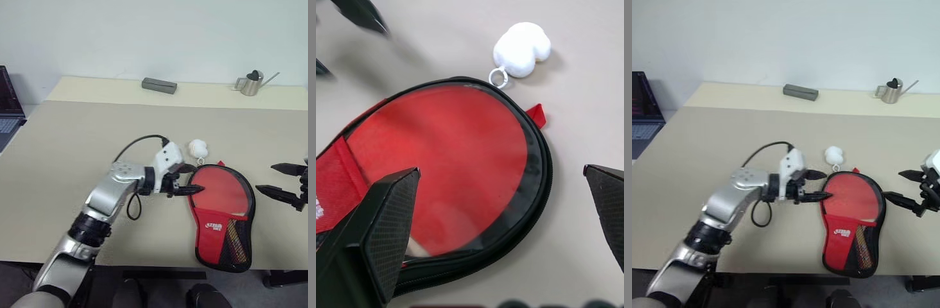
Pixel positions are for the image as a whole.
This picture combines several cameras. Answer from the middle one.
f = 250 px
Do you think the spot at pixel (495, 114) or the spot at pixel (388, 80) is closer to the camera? It looks like the spot at pixel (495, 114) is nearer.
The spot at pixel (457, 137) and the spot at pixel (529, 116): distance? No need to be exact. It's about 7 centimetres.
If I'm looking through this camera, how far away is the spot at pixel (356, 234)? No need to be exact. It's roughly 6 centimetres from the lens.
